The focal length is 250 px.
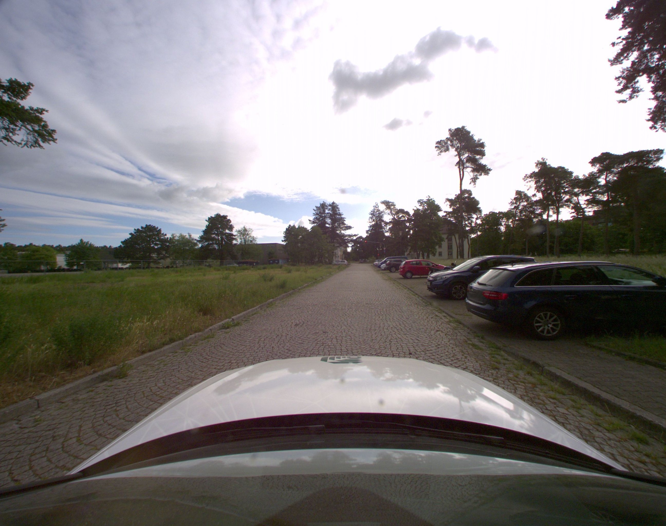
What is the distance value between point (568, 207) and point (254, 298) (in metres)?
67.2

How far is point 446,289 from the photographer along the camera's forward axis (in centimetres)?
941

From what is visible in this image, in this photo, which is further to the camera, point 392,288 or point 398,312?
point 392,288

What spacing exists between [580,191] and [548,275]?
6412 cm

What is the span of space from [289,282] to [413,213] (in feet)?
171

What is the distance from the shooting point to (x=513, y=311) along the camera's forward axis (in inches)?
189

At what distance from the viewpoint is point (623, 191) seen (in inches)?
1645

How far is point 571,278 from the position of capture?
5.01 metres

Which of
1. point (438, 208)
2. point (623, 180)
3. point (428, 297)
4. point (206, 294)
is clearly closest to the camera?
point (206, 294)

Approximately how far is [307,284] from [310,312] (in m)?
9.14

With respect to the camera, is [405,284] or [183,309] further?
[405,284]

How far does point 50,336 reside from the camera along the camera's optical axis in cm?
442

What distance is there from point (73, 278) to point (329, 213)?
64.4 m

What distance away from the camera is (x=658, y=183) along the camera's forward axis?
3791 centimetres

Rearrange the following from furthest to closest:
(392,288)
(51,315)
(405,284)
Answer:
(405,284), (392,288), (51,315)

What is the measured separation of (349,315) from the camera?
277 inches

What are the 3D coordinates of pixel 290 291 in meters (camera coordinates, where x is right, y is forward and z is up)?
(-2.42, 12.70, -1.50)

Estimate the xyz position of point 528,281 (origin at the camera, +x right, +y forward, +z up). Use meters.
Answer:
(3.73, 4.87, -0.38)

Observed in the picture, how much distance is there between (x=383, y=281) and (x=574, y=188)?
54.1 metres

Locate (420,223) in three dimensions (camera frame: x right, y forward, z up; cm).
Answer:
(1995, 5986, 895)

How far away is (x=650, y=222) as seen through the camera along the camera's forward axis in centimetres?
4008

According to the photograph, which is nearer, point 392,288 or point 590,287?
point 590,287

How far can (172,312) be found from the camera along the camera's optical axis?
6149mm
